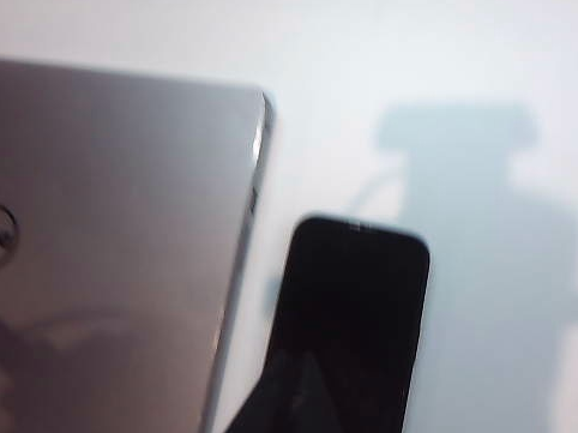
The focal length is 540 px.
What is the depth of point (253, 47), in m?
0.350
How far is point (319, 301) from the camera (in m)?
0.299
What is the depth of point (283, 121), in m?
0.339
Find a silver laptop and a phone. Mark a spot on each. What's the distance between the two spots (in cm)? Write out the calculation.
Silver laptop: at (109, 185), depth ≈ 33.4 cm
Phone: at (349, 305), depth ≈ 29.6 cm
Gap in the image plane ≈ 16.0 cm
Depth gap = 33.4 - 29.6 = 3.8 cm
Distance = √(gap in the image plane² + depth gap²) = √(16.0² + 3.8²) = 16.4 cm
